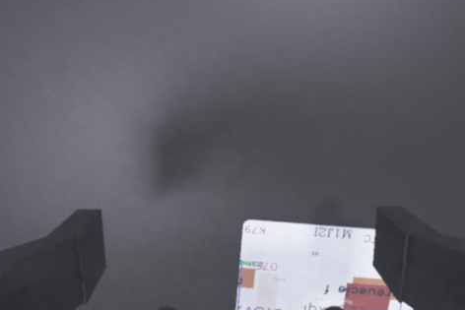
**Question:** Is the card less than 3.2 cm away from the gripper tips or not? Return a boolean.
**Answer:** false

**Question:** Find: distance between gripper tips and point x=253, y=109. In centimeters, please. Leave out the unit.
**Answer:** 6.0

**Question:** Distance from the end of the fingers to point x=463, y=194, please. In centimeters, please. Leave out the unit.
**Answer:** 11.2

